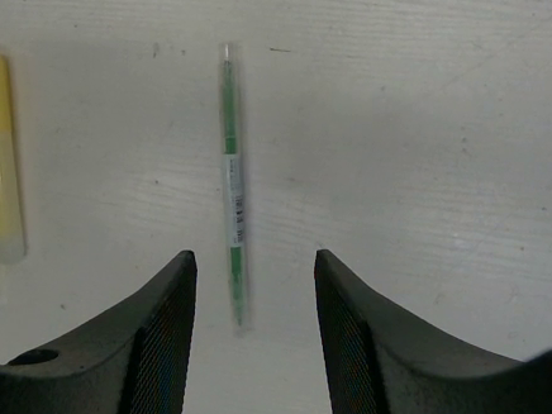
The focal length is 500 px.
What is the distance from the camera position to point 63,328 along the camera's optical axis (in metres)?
0.297

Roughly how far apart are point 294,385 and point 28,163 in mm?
193

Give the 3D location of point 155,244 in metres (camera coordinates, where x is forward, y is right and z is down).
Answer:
(0.273, -0.066, 0.021)

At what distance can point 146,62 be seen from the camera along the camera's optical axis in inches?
9.74

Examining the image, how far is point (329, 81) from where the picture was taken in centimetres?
23.5

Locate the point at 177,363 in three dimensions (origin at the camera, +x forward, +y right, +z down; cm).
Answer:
(11.3, -2.2, 3.5)

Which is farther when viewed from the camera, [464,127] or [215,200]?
[215,200]

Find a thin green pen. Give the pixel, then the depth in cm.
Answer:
(234,184), 25.5 cm

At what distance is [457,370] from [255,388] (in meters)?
0.236

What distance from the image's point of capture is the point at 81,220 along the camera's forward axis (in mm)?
277

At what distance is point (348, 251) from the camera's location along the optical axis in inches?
10.03

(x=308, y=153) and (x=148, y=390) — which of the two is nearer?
(x=148, y=390)

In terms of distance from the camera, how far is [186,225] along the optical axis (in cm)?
26.6

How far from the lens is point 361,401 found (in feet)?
0.281

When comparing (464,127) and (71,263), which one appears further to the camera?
(71,263)

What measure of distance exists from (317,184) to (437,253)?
6.8 centimetres

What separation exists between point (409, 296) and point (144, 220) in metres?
0.145

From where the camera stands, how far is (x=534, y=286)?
243 mm
